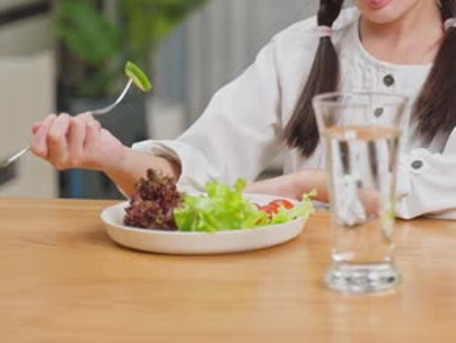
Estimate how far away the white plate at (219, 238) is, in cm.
158.4
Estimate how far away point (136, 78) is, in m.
1.652
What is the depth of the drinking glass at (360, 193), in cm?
146.0
